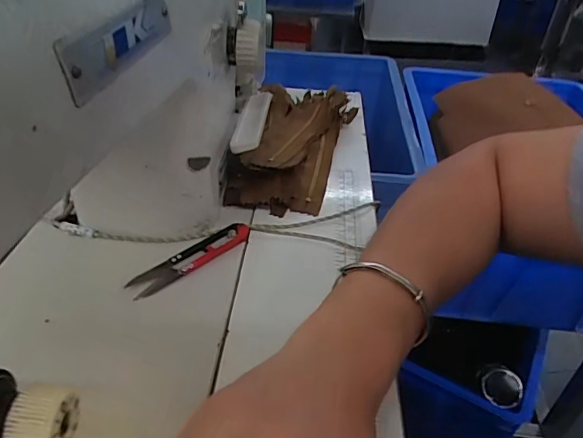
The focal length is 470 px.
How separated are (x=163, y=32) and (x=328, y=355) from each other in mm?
191

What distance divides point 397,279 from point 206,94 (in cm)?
18.8

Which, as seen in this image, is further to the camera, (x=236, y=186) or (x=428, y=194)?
(x=236, y=186)

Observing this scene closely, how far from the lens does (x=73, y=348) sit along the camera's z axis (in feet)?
0.997

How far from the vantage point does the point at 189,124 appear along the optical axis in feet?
1.089

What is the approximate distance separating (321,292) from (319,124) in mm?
207

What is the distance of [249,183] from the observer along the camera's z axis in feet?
1.412

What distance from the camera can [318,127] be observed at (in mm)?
529

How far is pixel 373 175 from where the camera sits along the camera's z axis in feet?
1.982

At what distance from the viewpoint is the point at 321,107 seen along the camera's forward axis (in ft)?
1.793

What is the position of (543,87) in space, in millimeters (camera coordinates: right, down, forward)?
(478, -249, 896)

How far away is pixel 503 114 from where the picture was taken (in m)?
0.875

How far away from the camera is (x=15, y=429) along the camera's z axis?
4.92 inches

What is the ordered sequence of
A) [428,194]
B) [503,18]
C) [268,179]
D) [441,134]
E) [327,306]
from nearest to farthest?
[327,306] → [428,194] → [268,179] → [441,134] → [503,18]

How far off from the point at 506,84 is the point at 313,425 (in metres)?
0.813

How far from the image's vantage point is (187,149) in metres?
0.344

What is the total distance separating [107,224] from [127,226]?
16mm

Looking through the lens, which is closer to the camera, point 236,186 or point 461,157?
point 461,157

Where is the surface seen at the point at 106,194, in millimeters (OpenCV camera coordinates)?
(-142, -19, 362)

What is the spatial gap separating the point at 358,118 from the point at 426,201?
11.08 inches

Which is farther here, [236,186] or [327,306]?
[236,186]

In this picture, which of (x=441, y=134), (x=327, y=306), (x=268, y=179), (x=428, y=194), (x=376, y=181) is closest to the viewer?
(x=327, y=306)

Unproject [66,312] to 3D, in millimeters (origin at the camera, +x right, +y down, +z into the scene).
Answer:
(-154, 64, 322)
